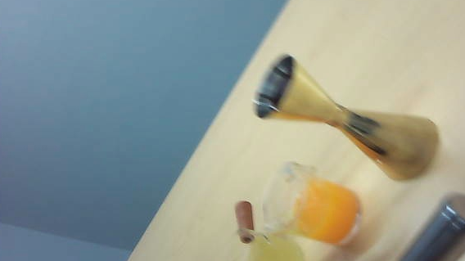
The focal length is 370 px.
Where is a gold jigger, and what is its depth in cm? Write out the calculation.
Position in the image: (400, 142)
Edges: (264, 81), (432, 159)
Apparent span = sqrt((432 - 264)^2 + (159 - 81)^2) = 185 px
Real span ≈ 13.0 cm
Distance = focal length * real span / apparent span = 370 * 13.0 / 185 = 26.0 cm
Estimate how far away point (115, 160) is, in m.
2.19
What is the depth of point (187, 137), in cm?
206.9
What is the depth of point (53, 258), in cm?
253.4
